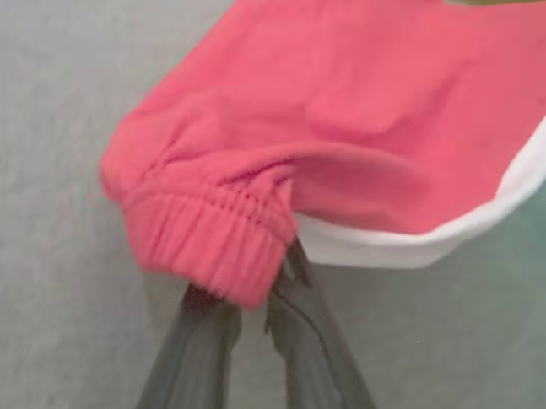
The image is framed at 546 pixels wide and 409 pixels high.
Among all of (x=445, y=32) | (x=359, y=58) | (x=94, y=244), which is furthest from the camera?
(x=445, y=32)

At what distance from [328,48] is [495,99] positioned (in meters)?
0.088

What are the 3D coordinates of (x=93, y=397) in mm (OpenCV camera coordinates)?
(-57, 61, 128)

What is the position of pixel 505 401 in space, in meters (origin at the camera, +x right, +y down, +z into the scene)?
(0.110, 0.094, 0.200)

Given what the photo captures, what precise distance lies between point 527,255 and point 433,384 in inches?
4.70

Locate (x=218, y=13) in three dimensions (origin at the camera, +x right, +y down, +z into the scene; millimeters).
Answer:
(-36, -128, 270)

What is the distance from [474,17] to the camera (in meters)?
0.267

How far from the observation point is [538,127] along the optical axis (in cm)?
18.4

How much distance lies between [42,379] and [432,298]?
0.171 metres

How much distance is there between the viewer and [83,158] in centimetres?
16.8

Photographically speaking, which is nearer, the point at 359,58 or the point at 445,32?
the point at 359,58

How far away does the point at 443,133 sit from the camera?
197 mm

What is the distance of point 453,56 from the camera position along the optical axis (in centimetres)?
23.2

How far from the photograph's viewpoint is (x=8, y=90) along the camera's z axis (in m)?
0.173

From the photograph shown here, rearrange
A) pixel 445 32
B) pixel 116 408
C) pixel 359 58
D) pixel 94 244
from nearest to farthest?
1. pixel 116 408
2. pixel 94 244
3. pixel 359 58
4. pixel 445 32

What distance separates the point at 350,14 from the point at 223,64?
8.1 centimetres

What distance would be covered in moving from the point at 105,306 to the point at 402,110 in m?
0.147

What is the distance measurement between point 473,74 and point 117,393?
0.227m

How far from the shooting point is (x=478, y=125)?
7.81 inches

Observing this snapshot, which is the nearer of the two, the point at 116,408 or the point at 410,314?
the point at 116,408

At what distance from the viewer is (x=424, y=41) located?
9.40 inches

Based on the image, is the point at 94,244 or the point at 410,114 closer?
the point at 94,244

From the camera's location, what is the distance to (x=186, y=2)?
26.4cm
